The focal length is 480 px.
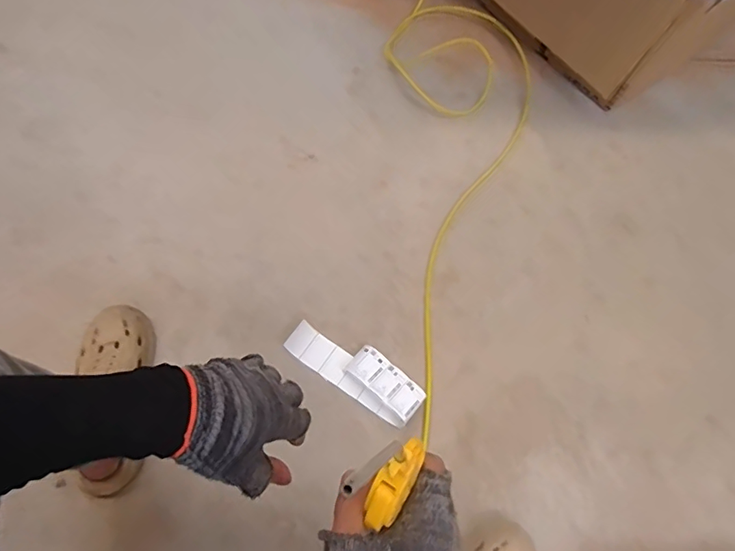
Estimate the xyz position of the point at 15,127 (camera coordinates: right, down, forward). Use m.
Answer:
(-0.701, -0.294, 0.957)

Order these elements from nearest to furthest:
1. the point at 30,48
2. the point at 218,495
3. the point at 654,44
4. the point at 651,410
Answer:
the point at 218,495, the point at 651,410, the point at 654,44, the point at 30,48

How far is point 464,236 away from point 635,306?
0.350 metres

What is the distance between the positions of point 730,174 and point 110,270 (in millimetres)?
1315

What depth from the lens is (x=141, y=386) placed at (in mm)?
361

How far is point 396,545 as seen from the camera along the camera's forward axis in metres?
0.286

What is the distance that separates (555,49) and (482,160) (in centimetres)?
33.2

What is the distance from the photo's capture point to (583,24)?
3.412 ft

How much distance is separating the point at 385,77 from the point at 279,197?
15.92 inches

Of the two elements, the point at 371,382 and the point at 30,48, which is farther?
the point at 30,48

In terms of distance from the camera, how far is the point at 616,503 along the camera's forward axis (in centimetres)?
78.8

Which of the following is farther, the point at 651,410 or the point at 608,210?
the point at 608,210

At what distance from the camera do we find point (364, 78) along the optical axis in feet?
3.716

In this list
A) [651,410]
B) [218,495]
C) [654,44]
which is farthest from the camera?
[654,44]

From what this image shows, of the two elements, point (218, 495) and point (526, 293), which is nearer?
point (218, 495)

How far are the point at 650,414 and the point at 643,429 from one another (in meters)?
0.030

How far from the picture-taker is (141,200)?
95.5 cm

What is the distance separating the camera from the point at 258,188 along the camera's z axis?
100.3 cm

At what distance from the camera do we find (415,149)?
3.512 feet

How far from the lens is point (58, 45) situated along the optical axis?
45.56 inches

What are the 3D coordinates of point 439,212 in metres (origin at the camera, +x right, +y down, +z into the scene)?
(0.150, -0.131, 1.002)

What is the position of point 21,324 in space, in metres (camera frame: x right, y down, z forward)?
(-0.577, 0.082, 0.808)

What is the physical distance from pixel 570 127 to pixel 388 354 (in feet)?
2.220
